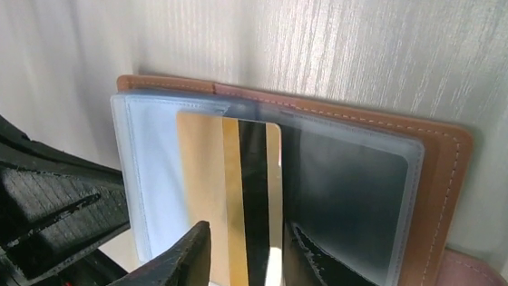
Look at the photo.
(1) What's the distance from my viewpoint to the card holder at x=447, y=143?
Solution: 10.5 cm
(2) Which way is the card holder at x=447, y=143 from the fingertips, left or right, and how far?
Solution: 6.0 cm to the right
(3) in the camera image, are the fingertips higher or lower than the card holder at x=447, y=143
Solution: lower
